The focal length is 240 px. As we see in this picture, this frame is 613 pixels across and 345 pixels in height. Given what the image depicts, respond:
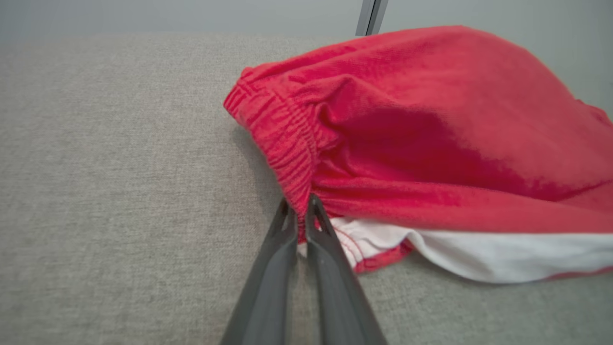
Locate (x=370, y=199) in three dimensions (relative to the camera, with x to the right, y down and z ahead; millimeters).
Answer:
(30, 14, 108)

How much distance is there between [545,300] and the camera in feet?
0.340

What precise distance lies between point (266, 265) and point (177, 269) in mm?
54

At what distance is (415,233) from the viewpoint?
101 mm

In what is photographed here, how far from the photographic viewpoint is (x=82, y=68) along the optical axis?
0.643 ft

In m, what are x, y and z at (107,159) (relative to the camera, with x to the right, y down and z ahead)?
(-0.109, -0.005, 0.129)

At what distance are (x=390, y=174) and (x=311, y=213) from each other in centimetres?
4.6

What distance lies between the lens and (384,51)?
108mm

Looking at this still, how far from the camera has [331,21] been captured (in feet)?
1.795

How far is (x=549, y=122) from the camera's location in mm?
115

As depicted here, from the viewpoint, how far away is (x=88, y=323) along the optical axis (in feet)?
0.273

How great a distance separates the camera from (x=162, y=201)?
0.379 feet

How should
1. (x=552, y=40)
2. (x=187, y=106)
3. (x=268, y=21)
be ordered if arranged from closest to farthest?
(x=187, y=106)
(x=268, y=21)
(x=552, y=40)

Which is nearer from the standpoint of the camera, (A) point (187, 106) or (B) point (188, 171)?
(B) point (188, 171)

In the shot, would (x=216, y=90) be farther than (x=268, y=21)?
No

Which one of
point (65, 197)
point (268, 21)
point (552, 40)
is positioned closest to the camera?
point (65, 197)

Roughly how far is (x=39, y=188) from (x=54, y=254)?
1.70 inches

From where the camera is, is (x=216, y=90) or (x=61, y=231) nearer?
(x=61, y=231)

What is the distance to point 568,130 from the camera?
118 millimetres

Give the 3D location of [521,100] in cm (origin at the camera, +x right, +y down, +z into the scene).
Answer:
(10.7, -3.3, 11.3)

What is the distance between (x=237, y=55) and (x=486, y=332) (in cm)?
26.3

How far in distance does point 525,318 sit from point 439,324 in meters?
0.042

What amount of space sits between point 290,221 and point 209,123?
10.1 centimetres
